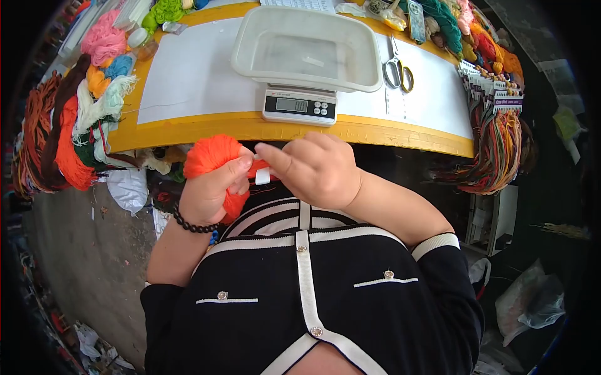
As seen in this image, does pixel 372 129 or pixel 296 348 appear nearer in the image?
pixel 296 348

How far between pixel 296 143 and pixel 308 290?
157 mm

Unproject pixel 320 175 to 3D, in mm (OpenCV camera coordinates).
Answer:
(23, -13, 195)

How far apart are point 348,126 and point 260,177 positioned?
28.8 cm

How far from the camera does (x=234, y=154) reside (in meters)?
0.22

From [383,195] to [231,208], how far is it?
212 mm

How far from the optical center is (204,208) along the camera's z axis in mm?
211

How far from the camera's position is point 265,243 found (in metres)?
0.24

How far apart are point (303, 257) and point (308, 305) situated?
0.06 metres

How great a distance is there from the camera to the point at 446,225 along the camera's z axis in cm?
25.6

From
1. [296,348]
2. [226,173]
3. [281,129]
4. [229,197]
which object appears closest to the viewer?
[296,348]

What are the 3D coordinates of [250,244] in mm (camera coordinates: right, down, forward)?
(-63, 73, 245)

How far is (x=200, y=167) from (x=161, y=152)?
1.882 ft

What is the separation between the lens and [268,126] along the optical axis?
0.39 metres

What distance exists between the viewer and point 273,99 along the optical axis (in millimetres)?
365

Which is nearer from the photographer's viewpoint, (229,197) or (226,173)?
(226,173)

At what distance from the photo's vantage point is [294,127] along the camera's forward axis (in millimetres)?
398

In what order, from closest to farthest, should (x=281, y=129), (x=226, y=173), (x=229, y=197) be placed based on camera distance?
(x=226, y=173) < (x=229, y=197) < (x=281, y=129)

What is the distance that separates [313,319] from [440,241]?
22.1cm

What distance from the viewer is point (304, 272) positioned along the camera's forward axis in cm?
20.7

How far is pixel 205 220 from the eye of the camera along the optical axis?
225 mm

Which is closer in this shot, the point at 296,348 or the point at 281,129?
the point at 296,348

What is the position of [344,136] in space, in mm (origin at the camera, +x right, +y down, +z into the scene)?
(103, -116, 410)
